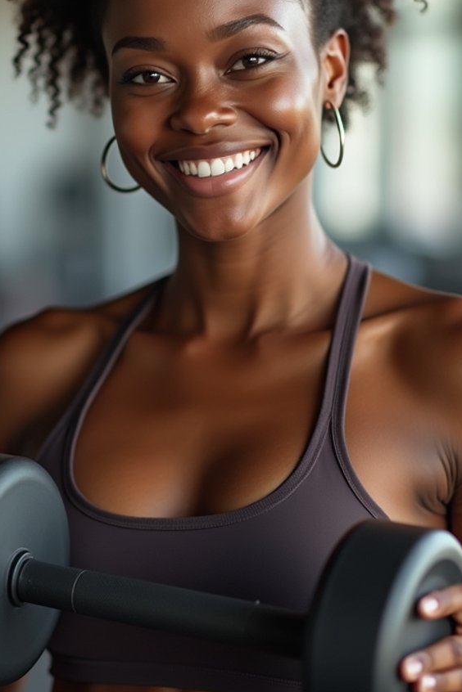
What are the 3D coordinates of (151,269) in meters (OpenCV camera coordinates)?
(-0.51, -0.49, 8.73)

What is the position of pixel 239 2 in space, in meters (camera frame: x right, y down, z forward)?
(0.01, -0.26, 1.03)

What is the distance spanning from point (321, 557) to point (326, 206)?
268 inches

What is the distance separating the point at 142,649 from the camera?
1034 mm

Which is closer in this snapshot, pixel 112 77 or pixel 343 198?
pixel 112 77

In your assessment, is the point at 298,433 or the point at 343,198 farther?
the point at 343,198

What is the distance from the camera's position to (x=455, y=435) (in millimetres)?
1026

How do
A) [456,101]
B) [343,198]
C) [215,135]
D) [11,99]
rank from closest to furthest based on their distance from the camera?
[215,135] < [456,101] < [343,198] < [11,99]

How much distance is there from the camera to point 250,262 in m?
1.17

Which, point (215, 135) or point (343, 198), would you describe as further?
point (343, 198)

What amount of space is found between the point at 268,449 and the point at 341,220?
6.63 meters

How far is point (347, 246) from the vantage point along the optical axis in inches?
268

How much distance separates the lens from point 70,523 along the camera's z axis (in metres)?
1.07

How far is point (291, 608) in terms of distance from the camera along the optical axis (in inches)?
39.4

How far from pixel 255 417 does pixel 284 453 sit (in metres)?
0.05

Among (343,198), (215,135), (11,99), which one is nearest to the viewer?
(215,135)

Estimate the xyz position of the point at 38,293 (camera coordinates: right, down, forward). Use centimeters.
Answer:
(-117, -32, 834)

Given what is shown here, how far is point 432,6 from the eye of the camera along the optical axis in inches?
247

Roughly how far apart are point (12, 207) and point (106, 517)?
853 cm

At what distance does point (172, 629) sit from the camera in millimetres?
877

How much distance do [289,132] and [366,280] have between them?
0.16 metres

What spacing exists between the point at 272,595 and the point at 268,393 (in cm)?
18

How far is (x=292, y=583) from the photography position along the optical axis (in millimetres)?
990
